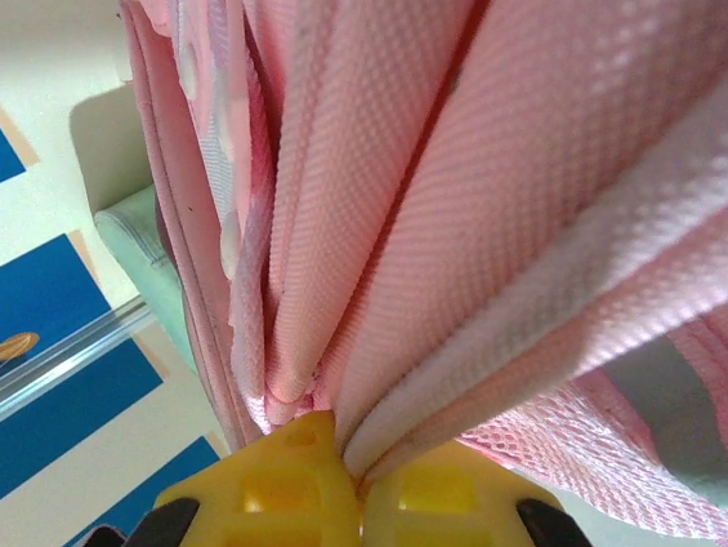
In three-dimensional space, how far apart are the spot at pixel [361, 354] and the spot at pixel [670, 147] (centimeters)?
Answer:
4.6 cm
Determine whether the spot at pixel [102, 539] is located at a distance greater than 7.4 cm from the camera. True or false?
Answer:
true
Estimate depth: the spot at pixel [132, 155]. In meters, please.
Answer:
0.580 m
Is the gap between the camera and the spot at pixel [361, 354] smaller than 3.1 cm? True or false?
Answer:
false
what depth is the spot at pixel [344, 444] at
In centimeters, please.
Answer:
7.6 cm
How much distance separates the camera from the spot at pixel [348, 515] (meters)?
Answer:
0.060 m
